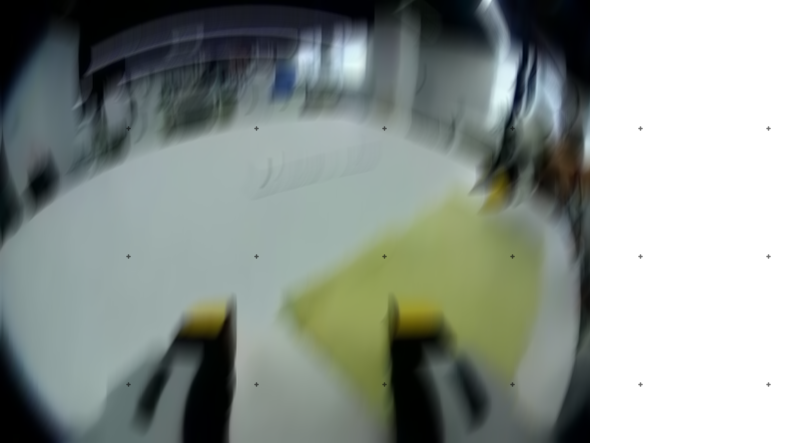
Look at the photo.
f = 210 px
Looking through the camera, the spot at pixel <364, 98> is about 7 ft away.
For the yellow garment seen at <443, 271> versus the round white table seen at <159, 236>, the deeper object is the round white table.
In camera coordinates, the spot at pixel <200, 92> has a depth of 10 ft.
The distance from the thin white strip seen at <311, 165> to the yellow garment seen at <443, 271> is 1 ft.
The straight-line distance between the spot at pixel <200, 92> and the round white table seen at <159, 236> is 13 ft.
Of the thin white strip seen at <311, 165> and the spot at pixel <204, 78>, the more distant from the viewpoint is the spot at pixel <204, 78>.
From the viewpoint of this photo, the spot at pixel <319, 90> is 8 ft away.
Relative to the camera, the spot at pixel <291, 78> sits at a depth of 7 ft.
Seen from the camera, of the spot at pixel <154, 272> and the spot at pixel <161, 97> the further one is the spot at pixel <161, 97>.
